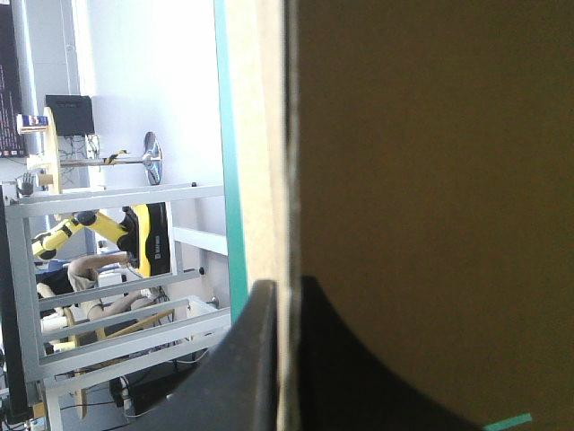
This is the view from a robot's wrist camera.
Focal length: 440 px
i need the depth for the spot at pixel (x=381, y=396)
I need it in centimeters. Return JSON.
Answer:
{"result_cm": 6.6}
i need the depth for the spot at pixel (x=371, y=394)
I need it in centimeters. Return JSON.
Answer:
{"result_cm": 6.6}
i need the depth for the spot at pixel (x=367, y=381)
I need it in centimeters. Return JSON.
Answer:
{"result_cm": 7.0}
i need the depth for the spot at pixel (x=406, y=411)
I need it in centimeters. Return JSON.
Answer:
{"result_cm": 6.1}
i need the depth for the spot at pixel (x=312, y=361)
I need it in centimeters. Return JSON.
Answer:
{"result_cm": 7.7}
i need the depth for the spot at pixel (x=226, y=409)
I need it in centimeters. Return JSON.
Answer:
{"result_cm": 6.3}
